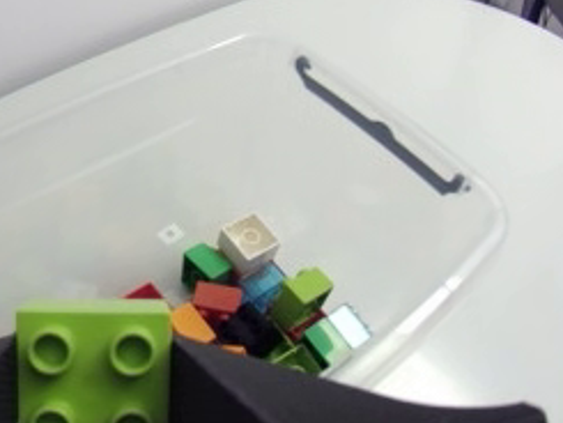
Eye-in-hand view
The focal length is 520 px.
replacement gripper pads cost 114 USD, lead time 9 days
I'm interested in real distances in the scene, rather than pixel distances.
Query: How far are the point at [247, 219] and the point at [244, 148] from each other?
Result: roughly 5.5cm
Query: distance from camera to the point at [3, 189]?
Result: roughly 23.0cm
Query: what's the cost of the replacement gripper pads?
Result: 114 USD
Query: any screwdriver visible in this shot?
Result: no, none visible
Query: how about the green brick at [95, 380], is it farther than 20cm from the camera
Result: nope
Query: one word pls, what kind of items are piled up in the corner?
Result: blocks
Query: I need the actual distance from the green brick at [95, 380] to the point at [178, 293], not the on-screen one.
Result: roughly 27.3cm
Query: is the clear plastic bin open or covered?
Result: open, no lid on
